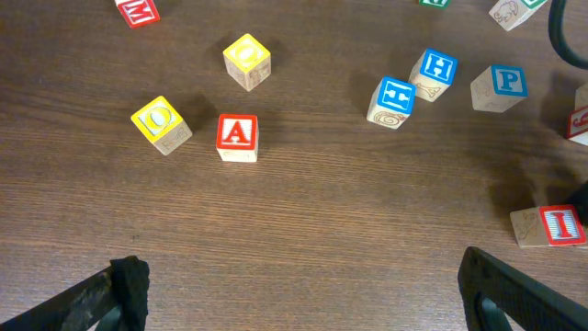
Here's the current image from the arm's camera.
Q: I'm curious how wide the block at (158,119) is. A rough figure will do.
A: 4 centimetres or so.
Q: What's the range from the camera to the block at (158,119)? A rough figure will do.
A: 23 centimetres or so.
